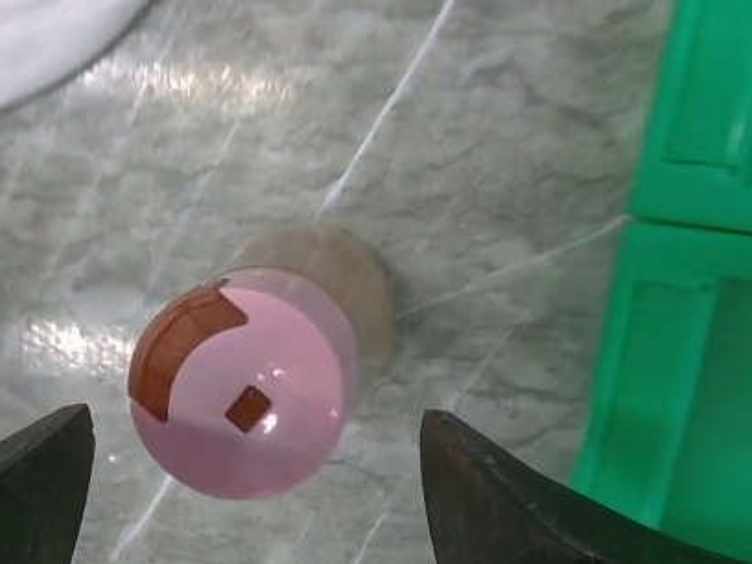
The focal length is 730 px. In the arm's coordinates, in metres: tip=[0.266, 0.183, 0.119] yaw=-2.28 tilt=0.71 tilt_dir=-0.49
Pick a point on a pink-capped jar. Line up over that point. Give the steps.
Pink-capped jar: at (249, 375)
Where the gripper would land: (252, 424)
Gap right in the image ≈ -0.001 m
Gap up in the image ≈ 0.010 m
Image right, in the arm's axes = (cos(yaw), sin(yaw)) = (cos(-2.28), sin(-2.28)) = (-0.651, -0.759)
Image up, in the arm's axes = (-sin(yaw), cos(yaw)) = (0.759, -0.651)
Move = gap right * image right + gap up * image up = -0.001 * (-0.651, -0.759) + 0.010 * (0.759, -0.651) = (0.008, -0.006) m
New position = tip + move = (0.266, 0.183) + (0.008, -0.006) = (0.274, 0.177) m
Length of the move = sqrt(0.008^2 + (-0.006)^2) = 0.010 m
Lined up before moving (within 0.02 m)? 0.010 < 0.02, so yes
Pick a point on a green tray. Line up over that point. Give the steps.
Green tray: at (719, 432)
Where the gripper would land: (252, 424)
Gap right in the image ≈ 0.130 m
Gap up in the image ≈ -0.029 m
Image right, in the arm's axes = (cos(yaw), sin(yaw)) = (cos(-2.28), sin(-2.28)) = (-0.651, -0.759)
Image up, in the arm's axes = (-sin(yaw), cos(yaw)) = (0.759, -0.651)
Move = gap right * image right + gap up * image up = 0.130 * (-0.651, -0.759) + (-0.029) * (0.759, -0.651) = (-0.107, -0.080) m
New position = tip + move = (0.266, 0.183) + (-0.107, -0.080) = (0.159, 0.103) m
Length of the move = sqrt((-0.107)^2 + (-0.080)^2) = 0.134 m
Lined up before moving (within 0.02 m)? 0.134 >= 0.02, so no
